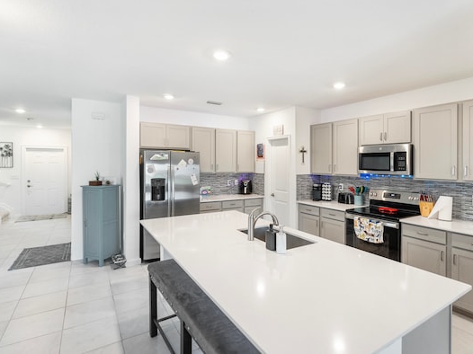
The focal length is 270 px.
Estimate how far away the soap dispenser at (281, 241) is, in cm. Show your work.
Opposite edges: (279, 225), (281, 253)
Physical size ≈ 20.5 cm
Size in pixels = √((281 - 279)² + (253 - 225)²) = 28 px
Depth = focal length · physical size / size in pixels = 270 · 20.5 / 28 = 197.7 cm
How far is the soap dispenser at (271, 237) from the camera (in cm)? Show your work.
Opposite edges: (271, 223), (270, 250)
Physical size ≈ 20.0 cm
Size in pixels = √((271 - 270)² + (250 - 223)²) = 27 px
Depth = focal length · physical size / size in pixels = 270 · 20.0 / 27 = 200.0 cm
